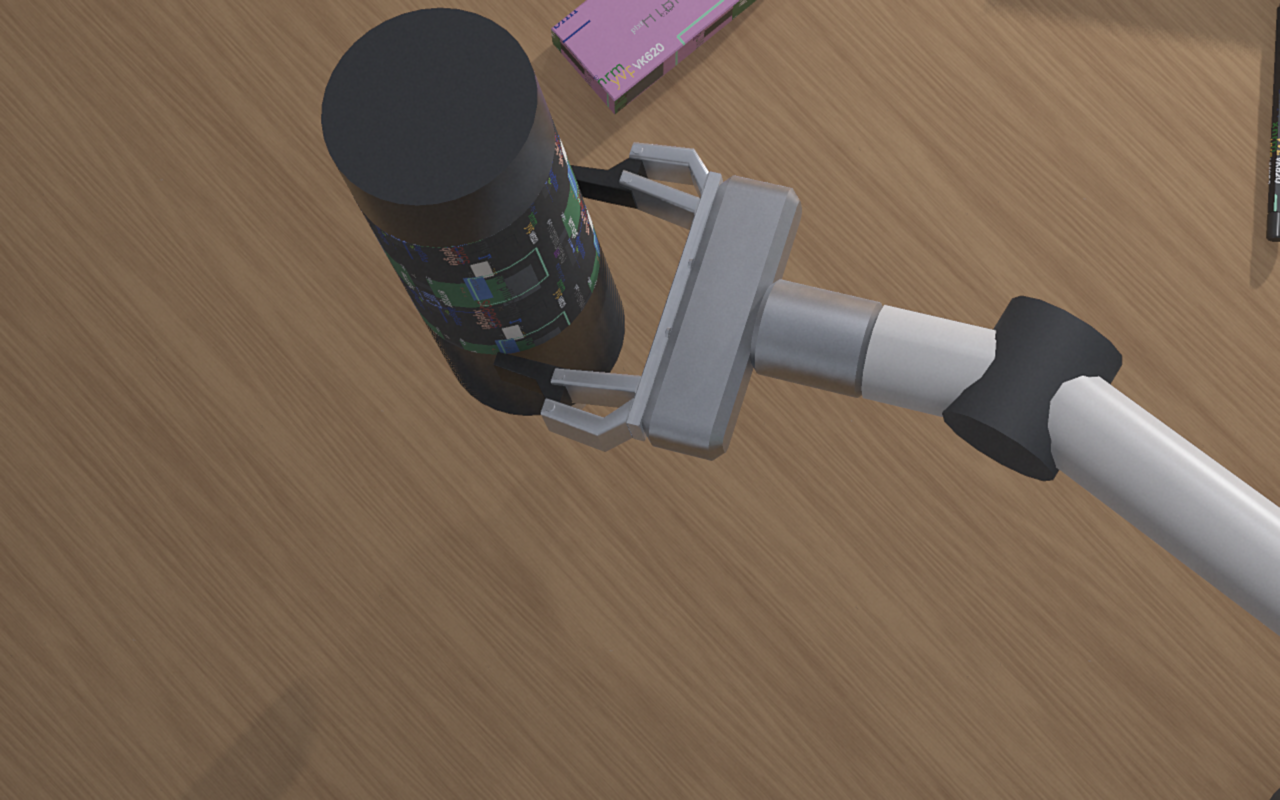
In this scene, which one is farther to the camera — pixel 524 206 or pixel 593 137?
pixel 593 137

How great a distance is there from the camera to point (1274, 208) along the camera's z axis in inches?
55.27

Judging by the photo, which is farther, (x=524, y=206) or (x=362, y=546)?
(x=362, y=546)

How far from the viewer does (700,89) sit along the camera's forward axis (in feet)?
4.685

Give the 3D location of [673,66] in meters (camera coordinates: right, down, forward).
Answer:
(0.018, -0.179, 1.428)

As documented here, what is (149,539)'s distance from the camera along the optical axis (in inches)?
54.38

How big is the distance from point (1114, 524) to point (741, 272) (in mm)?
319

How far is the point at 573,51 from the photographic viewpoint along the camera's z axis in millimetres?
1406

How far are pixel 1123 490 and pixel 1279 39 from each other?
0.427m

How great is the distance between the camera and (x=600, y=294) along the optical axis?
3.937ft

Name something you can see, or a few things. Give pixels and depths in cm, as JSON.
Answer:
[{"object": "bottle", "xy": [473, 199], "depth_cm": 104.3}]

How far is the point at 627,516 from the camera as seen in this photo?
1383 millimetres

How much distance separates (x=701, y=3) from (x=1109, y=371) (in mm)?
384

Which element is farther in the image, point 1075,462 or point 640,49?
point 640,49

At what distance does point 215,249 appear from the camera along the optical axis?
141.2cm

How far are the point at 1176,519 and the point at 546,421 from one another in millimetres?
275

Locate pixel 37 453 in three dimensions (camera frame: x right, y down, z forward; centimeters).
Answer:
(-31.5, 2.8, 139.0)

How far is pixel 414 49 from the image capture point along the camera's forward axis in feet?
3.495
